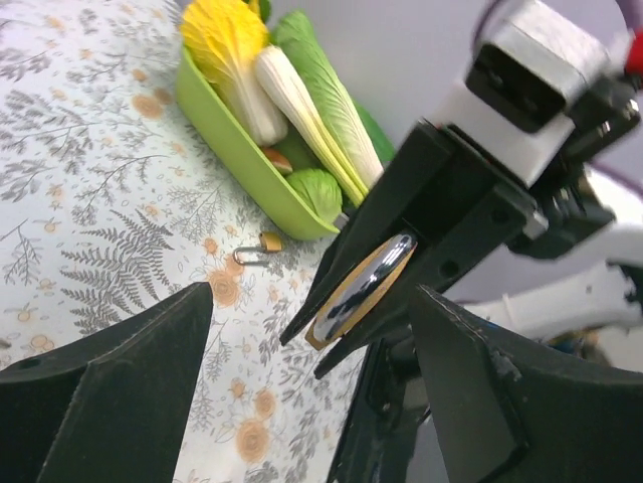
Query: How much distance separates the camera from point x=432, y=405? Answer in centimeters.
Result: 13 centimeters
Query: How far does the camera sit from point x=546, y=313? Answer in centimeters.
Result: 47 centimeters
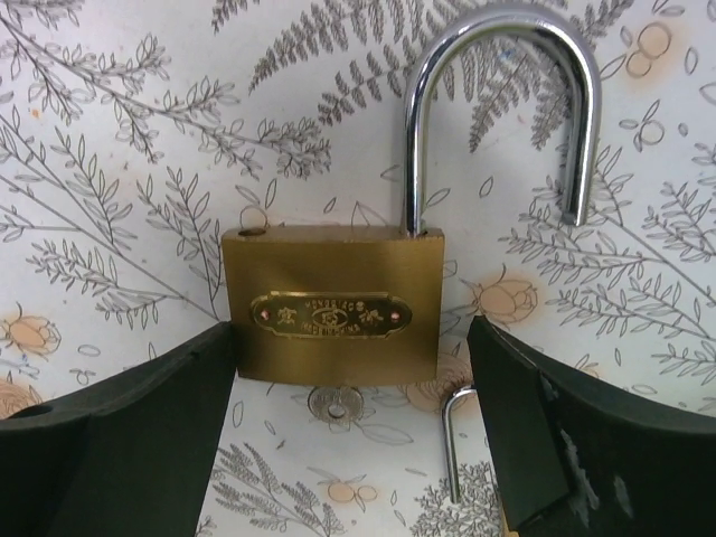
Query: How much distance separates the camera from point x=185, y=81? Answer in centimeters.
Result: 13 centimeters
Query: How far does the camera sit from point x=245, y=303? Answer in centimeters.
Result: 14 centimeters
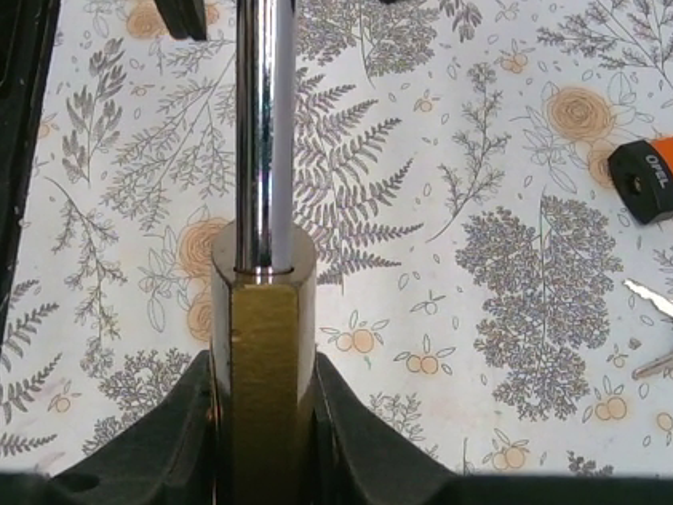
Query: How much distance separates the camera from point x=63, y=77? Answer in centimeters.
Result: 40 centimeters
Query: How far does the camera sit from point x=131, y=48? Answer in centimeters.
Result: 41 centimeters
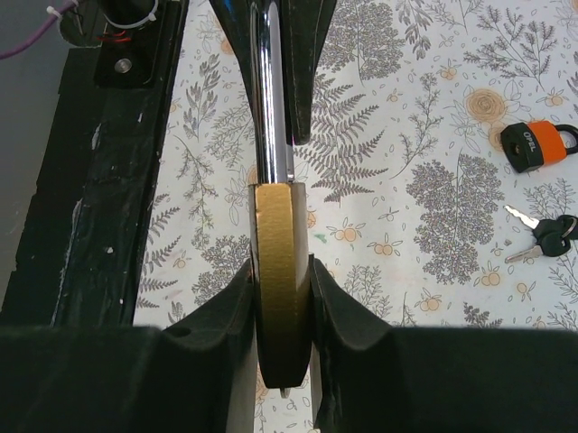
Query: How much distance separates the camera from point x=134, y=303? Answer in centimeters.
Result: 33 centimeters
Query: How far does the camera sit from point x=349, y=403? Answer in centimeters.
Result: 6 centimeters
